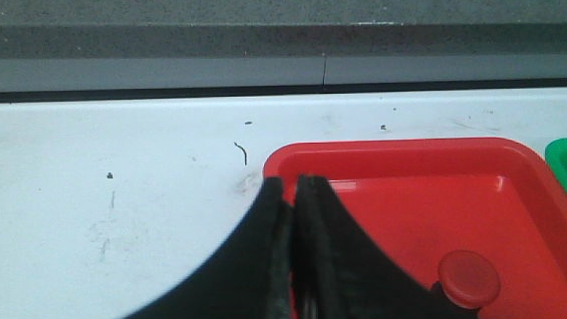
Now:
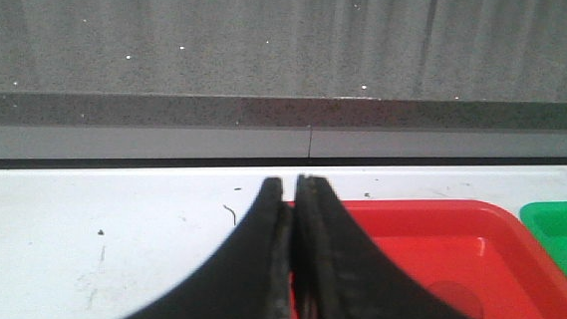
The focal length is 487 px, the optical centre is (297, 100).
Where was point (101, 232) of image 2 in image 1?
[109, 176]
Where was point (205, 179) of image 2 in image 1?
[215, 111]
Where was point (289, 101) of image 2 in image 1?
[301, 28]
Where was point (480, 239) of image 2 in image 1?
[499, 177]
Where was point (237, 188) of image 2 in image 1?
[248, 122]
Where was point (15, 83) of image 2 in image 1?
[2, 13]
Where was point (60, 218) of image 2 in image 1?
[68, 159]
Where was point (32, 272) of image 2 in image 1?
[44, 221]
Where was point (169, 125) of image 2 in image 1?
[173, 55]
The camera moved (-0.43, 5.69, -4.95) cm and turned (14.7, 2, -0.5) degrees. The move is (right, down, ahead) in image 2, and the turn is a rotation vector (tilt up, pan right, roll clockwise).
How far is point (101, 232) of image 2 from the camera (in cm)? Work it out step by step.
Same point in image 1: (109, 176)
Lens distortion: small
Corrected for the turn = (109, 176) rotated by (-14.7, -2, 0.5) degrees = (72, 313)
Disparity in y = 313 - 232 = 81 px
Pixels from centre = 313 - 100 = 213 px
Depth = (focal length * move down - pixels from centre * move ahead) / disparity = (487 * 5.69 - 213 * (-4.95)) / 81 = (2771.03 - (-1054.35)) / 81 = 3825.38 / 81 = 47.2 cm
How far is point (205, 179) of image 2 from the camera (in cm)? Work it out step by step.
Same point in image 1: (215, 111)
Lens distortion: small
Corrected for the turn = (215, 111) rotated by (-14.7, -2, 0.5) degrees = (193, 239)
Disparity in y = 239 - 179 = 60 px
Pixels from centre = 239 - 100 = 139 px
Depth = (focal length * move down - pixels from centre * move ahead) / disparity = (487 * 5.69 - 139 * (-4.95)) / 60 = (2771.03 - (-688.05)) / 60 = 3459.08 / 60 = 57.7 cm
